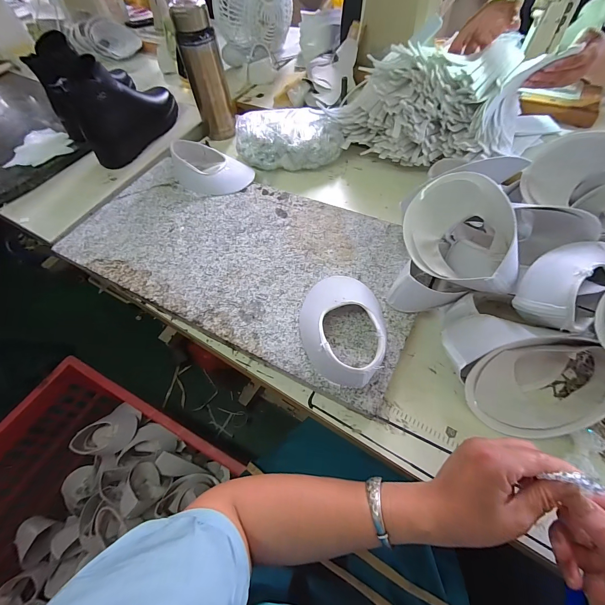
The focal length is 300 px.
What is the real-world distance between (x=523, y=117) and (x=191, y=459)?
3.796 ft

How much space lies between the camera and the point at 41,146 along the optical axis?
2.216ft

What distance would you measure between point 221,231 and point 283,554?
1.460ft

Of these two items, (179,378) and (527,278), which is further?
(179,378)

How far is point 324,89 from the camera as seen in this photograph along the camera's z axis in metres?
0.731

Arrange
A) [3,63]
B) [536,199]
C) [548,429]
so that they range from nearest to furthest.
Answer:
1. [548,429]
2. [536,199]
3. [3,63]

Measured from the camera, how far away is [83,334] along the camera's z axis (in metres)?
1.581

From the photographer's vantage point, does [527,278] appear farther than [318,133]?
No

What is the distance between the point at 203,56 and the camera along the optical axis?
0.602m

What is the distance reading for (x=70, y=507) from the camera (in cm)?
86.0

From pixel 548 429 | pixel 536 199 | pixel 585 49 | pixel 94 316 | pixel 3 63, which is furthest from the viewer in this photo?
pixel 94 316

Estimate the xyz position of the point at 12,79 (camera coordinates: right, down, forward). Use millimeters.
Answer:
(-918, -706, 959)

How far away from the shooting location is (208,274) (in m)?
0.471

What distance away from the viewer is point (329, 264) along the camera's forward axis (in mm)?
463

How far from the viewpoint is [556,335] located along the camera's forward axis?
31.1 cm

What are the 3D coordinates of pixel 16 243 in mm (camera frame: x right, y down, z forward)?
(-1368, -283, 1447)

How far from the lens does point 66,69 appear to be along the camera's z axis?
59.1 centimetres

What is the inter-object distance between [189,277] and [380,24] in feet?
2.462

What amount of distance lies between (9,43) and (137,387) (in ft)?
5.109

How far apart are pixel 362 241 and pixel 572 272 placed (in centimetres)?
25.9

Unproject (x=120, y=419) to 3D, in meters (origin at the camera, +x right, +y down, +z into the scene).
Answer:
(-0.513, 0.331, 0.854)

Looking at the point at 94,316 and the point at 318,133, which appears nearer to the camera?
the point at 318,133

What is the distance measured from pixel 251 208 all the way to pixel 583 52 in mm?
607
